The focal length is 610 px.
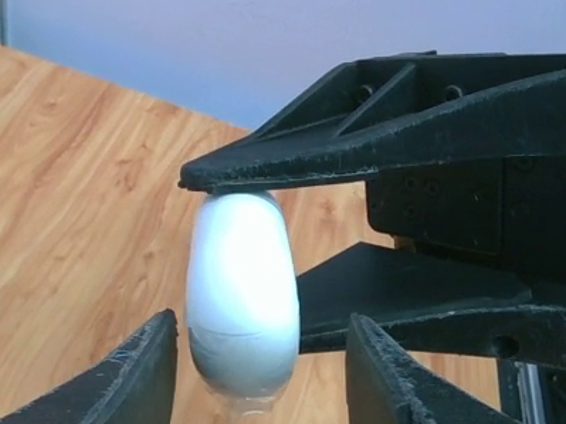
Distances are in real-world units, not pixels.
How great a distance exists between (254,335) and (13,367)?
1.373 ft

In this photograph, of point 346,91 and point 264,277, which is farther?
point 346,91

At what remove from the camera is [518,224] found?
183 millimetres

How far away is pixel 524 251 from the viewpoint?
184mm

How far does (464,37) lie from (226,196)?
662 mm

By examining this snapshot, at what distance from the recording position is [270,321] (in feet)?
0.411

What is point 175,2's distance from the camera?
2.514ft

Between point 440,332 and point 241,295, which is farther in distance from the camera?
point 440,332

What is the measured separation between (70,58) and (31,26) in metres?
0.061

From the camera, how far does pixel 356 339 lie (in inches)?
5.11

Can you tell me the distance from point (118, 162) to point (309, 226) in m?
0.226

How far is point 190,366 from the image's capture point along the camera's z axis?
521 mm

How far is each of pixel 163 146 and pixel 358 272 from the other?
1.851 feet

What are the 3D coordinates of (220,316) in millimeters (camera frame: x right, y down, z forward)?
(-13, 22, 125)

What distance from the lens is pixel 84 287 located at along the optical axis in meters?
0.550

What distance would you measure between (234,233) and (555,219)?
9.6cm

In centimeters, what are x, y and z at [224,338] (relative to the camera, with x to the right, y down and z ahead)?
(-1.2, 2.6, 12.4)

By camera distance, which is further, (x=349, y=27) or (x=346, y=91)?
(x=349, y=27)

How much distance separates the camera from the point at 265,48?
0.784 meters

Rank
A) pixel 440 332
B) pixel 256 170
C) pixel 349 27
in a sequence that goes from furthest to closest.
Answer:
1. pixel 349 27
2. pixel 440 332
3. pixel 256 170

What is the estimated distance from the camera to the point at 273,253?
0.135m

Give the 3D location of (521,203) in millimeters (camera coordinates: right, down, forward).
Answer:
(69, -2, 181)

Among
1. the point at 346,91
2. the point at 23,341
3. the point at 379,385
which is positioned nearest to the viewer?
the point at 379,385
